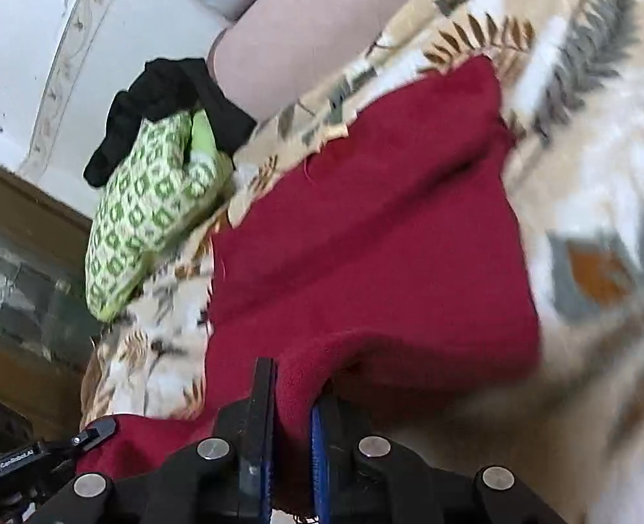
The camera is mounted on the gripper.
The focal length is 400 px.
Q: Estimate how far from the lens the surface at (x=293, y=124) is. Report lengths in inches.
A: I'd estimate 25.7 inches.
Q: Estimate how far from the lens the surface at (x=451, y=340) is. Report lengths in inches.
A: I'd estimate 9.4 inches.
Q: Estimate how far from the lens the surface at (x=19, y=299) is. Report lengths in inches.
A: I'd estimate 43.5 inches.
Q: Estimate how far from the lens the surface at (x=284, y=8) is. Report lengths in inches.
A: I'd estimate 22.3 inches.
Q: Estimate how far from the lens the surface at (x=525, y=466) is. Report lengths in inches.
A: I'd estimate 6.7 inches.
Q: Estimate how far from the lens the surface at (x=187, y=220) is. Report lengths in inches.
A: I'd estimate 28.5 inches.
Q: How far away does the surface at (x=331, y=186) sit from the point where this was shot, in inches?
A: The surface at (x=331, y=186) sits about 17.8 inches away.
